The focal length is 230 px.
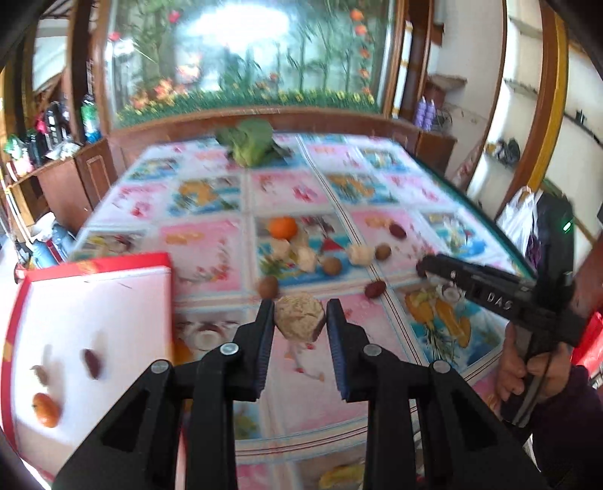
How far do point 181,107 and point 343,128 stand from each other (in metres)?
0.97

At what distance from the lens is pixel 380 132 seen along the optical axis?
1.34 m

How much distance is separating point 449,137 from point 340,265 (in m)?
1.70

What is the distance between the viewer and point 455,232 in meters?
0.35

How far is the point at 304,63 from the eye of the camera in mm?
1044

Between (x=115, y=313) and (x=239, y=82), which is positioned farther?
(x=239, y=82)

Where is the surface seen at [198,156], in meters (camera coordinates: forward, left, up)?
(0.496, 0.245, 0.225)

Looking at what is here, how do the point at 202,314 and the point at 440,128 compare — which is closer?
the point at 202,314

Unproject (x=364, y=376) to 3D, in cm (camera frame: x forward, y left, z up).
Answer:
(6.9, -2.2, -4.4)

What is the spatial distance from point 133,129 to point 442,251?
1.47 m

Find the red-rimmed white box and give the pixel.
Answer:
(91, 317)

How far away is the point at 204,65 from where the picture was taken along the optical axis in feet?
2.92

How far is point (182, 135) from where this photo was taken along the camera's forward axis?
3.475ft

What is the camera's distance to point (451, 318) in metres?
0.22

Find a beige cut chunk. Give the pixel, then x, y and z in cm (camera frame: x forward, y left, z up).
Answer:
(300, 317), at (11.0, -0.1, -3.3)

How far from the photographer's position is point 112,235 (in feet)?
0.89

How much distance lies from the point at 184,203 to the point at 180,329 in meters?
0.23

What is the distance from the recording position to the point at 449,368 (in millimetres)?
61

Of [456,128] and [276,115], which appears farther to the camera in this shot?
[456,128]
